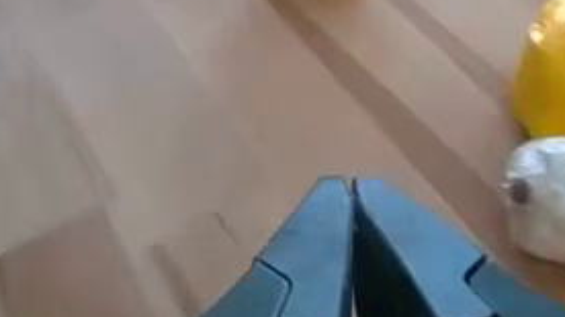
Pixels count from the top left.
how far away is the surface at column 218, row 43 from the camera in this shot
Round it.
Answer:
10 inches
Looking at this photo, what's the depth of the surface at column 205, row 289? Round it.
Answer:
8 inches
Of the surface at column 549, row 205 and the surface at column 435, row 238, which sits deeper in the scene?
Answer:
the surface at column 549, row 205
